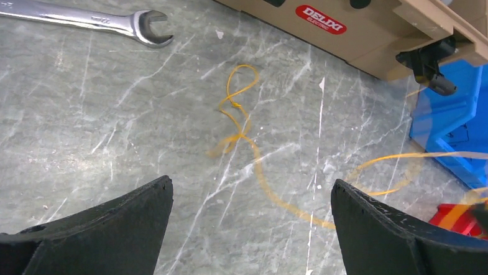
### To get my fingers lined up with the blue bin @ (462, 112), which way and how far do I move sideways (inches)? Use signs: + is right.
13.0

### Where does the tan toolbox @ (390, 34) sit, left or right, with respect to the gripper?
right

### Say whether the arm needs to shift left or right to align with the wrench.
left

